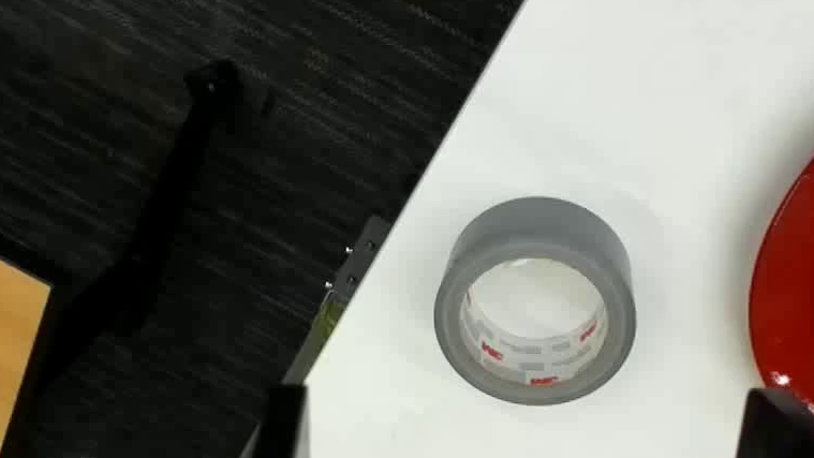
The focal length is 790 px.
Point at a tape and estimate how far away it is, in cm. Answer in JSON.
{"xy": [535, 321], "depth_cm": 45.9}
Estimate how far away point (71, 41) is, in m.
1.24
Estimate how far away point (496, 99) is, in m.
0.40
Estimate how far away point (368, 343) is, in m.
0.49
